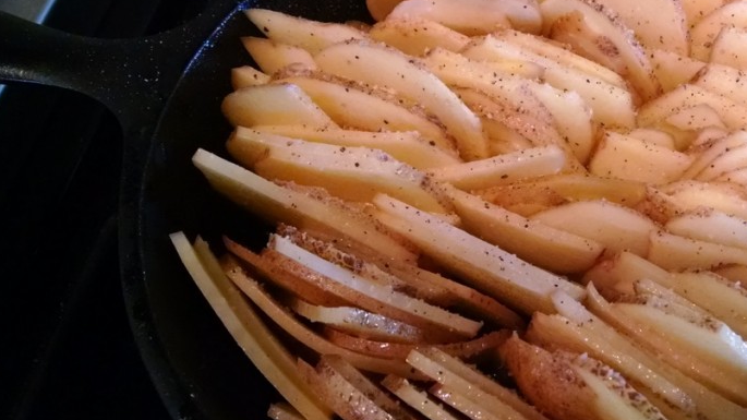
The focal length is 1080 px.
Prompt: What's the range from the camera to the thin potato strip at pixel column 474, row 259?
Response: Approximately 31.9 centimetres.

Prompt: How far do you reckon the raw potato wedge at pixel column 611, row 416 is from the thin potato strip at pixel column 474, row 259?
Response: Best guess: 6.4 centimetres.

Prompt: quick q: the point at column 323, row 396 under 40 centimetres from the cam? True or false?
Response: true

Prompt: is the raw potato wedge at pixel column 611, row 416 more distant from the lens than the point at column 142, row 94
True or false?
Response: false

